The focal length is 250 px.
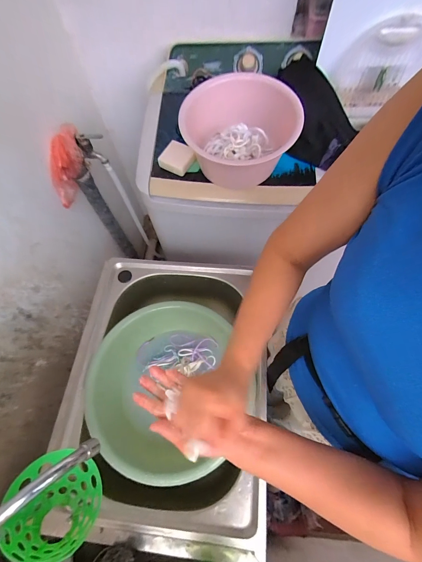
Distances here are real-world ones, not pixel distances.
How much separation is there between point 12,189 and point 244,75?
612mm

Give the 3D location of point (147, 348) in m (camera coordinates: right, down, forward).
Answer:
(-0.180, 0.196, 0.711)

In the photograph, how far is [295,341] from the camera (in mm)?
423

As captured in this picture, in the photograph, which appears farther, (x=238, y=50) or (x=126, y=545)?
(x=238, y=50)

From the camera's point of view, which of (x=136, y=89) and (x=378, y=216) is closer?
(x=378, y=216)

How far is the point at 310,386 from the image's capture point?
393 millimetres

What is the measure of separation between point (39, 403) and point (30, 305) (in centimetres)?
27.5

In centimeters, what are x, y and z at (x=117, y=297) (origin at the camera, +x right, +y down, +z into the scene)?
(-25.4, 4.9, 68.7)

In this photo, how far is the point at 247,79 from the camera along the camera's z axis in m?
0.64

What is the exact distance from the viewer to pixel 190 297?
79.6 centimetres

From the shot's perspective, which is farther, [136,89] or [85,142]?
[136,89]

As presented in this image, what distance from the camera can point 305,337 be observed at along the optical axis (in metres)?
0.41

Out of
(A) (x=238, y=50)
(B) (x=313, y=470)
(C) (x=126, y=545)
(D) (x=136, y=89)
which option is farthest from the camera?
(D) (x=136, y=89)

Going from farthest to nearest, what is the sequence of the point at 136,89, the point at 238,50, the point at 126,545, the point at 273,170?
the point at 136,89 → the point at 238,50 → the point at 273,170 → the point at 126,545

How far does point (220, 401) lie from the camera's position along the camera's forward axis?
11.26 inches

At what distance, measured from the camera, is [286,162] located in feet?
2.16

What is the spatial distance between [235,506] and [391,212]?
56.7 cm

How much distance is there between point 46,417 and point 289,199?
911mm

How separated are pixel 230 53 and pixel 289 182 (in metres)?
0.42

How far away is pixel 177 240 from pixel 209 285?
7.55 inches

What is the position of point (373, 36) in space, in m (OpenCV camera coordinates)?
(0.384, -0.575, 0.641)

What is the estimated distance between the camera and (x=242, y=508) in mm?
468

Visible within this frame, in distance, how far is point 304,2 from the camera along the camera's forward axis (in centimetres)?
75.8
